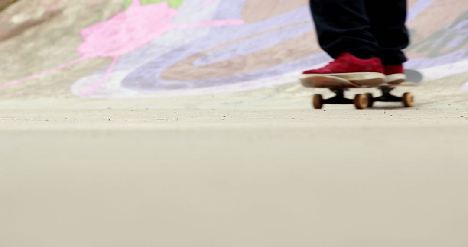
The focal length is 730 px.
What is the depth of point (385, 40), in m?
2.638
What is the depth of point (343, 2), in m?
2.399
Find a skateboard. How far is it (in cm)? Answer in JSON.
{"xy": [360, 99], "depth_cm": 243.8}
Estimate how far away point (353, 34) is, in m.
2.425
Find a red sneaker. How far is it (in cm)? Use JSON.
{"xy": [352, 70], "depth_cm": 242.3}
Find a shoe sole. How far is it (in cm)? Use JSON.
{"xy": [356, 77], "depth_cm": 242.3}
